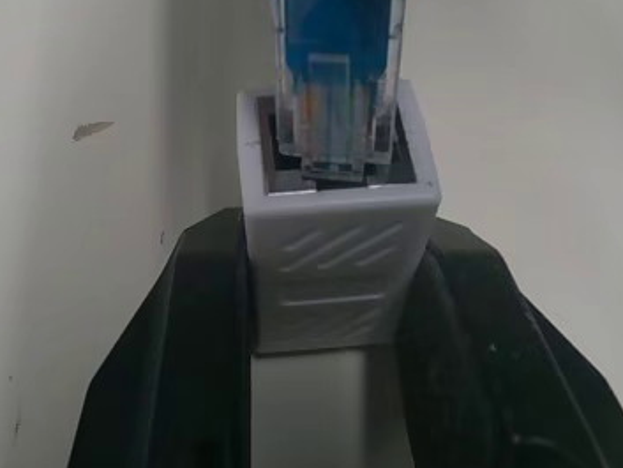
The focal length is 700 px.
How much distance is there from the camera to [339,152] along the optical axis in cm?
7.2

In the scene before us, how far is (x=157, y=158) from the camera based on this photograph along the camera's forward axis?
0.359 ft

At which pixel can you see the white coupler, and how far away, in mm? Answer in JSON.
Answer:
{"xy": [336, 255], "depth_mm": 78}

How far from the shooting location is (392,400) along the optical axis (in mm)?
95

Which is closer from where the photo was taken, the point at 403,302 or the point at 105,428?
the point at 105,428

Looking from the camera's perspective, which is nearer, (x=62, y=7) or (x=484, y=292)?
(x=484, y=292)

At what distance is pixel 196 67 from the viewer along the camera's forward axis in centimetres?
11.7

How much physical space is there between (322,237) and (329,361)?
0.026 m

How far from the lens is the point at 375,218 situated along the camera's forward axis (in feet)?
0.242

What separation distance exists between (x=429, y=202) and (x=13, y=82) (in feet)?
0.260

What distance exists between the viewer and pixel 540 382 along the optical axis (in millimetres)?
66

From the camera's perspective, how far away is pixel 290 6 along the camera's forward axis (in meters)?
0.065

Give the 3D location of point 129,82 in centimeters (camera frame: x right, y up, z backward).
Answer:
(-3.1, 2.6, -11.6)

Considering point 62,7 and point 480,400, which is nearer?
point 480,400

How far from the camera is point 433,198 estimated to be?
0.073 meters

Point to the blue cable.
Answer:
(336, 6)

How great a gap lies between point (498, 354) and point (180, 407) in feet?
0.097

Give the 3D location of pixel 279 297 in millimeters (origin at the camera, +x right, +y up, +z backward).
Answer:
(-4, -7, -84)

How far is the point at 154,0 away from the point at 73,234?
0.049m
